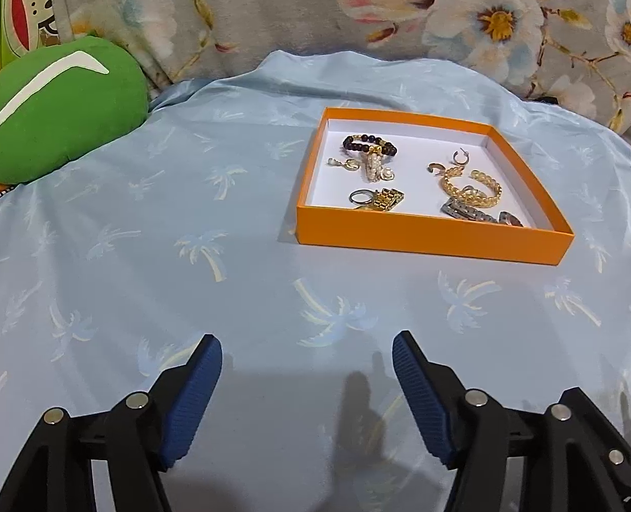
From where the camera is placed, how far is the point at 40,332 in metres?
0.146

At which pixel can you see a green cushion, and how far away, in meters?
(55, 108), 0.314 meters

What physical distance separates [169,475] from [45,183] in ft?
1.370

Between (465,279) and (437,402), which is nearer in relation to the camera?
(437,402)

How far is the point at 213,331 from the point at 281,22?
473 mm

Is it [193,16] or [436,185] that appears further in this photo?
[193,16]

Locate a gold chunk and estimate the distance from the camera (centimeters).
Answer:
[376, 199], 24.0 centimeters

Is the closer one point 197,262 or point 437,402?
point 437,402

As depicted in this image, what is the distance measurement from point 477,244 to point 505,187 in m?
0.128

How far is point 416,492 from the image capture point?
0.098 meters

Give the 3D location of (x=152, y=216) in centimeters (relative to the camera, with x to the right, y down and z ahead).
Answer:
(-13.6, -3.3, 23.6)

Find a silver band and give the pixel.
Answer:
(478,216)

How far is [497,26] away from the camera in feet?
1.094

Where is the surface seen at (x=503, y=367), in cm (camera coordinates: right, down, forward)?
(10.1, 6.0, 13.9)

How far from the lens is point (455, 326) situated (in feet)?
0.526

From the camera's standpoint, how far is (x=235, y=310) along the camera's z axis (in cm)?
17.1

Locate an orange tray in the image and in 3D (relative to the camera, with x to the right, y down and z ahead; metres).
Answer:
[433,237], at (0.076, -0.012, 0.191)

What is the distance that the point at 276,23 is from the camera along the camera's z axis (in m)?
0.396

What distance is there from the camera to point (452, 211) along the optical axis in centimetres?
23.4

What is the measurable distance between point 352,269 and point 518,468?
151mm

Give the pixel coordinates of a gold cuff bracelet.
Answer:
(470, 189)

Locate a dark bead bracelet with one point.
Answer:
(364, 142)

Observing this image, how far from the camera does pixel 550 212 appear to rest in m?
0.205
